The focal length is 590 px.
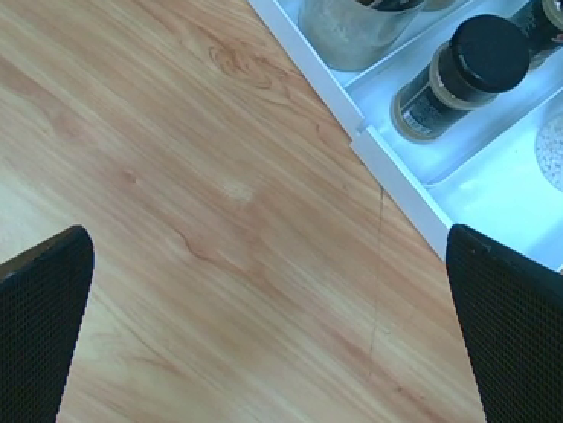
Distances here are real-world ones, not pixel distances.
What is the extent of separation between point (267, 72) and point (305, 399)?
0.204 metres

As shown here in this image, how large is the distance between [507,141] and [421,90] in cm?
9.7

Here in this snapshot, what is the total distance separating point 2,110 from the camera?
0.353 metres

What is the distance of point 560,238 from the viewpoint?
0.381m

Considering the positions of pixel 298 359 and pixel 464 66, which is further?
pixel 298 359

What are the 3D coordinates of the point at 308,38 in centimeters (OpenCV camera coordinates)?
(1.7, -10.9, 36.7)

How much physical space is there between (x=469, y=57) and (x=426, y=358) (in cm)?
18.6

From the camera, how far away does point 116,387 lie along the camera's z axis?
0.341m

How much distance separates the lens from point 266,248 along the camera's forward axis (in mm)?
366

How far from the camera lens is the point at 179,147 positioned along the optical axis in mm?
366

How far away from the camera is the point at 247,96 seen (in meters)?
0.378

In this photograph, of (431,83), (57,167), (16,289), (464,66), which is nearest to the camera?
(16,289)

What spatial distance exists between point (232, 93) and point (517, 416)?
0.974 feet

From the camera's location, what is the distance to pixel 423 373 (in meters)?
0.369

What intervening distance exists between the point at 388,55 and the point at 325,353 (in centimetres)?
19.3

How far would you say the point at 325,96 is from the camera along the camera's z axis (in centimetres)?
37.3

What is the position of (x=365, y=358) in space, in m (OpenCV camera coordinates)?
(0.051, 0.088, 0.366)

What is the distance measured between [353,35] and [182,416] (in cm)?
23.8

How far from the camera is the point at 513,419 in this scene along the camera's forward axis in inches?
4.52

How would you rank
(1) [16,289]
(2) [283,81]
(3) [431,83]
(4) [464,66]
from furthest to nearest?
(2) [283,81]
(3) [431,83]
(4) [464,66]
(1) [16,289]

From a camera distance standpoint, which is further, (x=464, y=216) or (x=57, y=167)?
(x=464, y=216)

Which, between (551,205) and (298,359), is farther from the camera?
(551,205)

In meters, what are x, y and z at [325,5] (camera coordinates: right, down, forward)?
(0.025, -0.116, 0.326)
